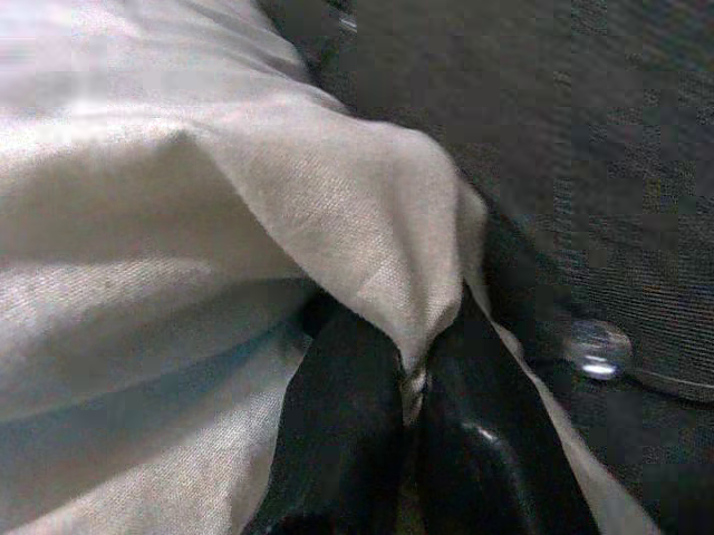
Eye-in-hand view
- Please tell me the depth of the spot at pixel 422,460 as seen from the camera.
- 6.6 cm.
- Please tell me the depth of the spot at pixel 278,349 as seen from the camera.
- 8.4 cm.
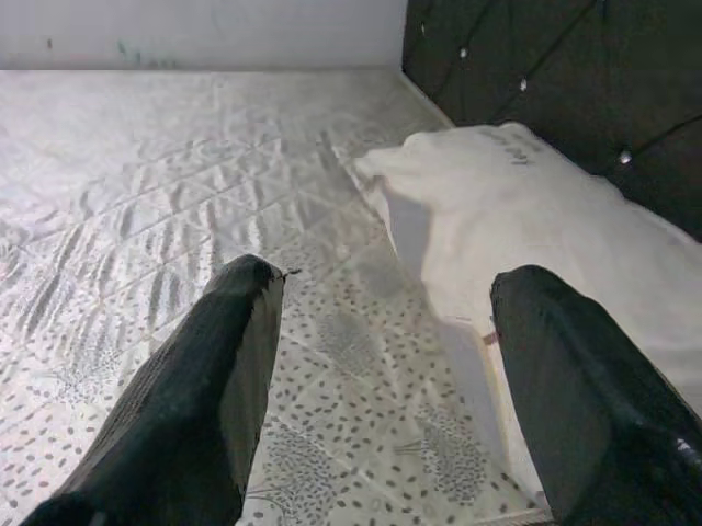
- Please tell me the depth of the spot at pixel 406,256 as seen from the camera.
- 64.7 cm.
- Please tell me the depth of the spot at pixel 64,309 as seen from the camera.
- 58.9 cm.
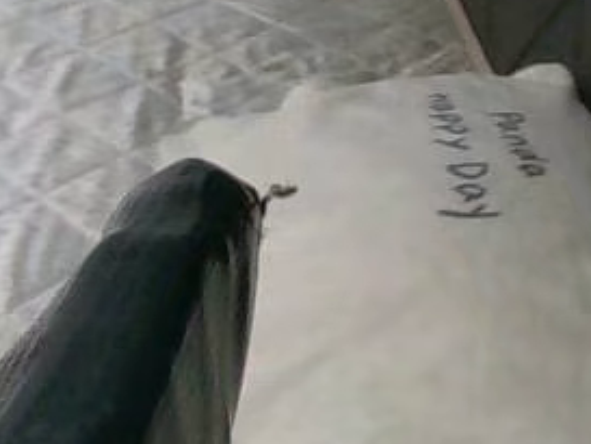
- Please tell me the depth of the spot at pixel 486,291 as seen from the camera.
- 43.7 cm.
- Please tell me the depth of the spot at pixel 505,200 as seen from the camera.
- 49.5 cm.
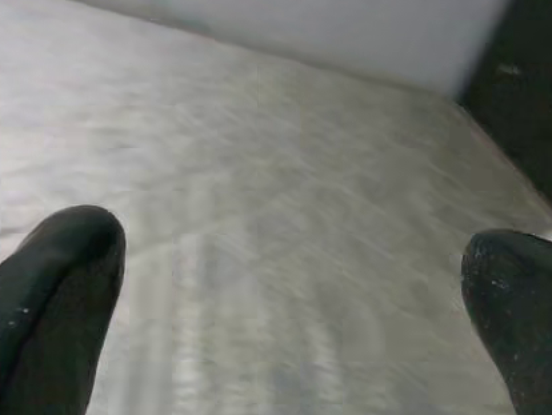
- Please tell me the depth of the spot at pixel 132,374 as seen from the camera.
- 51.1 cm.
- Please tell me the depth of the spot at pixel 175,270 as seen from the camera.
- 64.0 cm.
